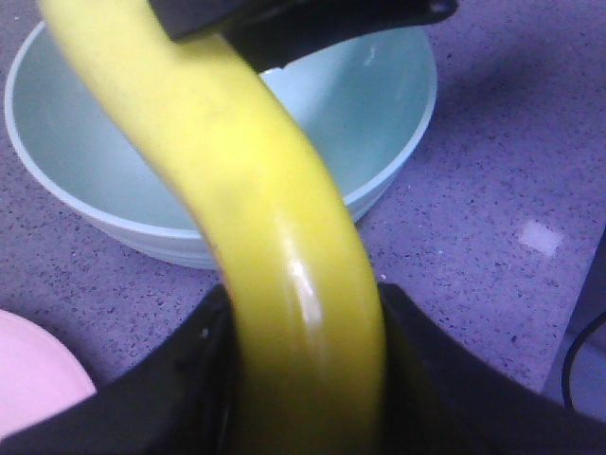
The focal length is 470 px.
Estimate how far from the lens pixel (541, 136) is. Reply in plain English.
Looks like 13.4 inches.
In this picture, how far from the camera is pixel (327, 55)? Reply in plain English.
Depth: 11.9 inches.
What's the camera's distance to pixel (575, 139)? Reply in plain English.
It's roughly 13.4 inches from the lens.
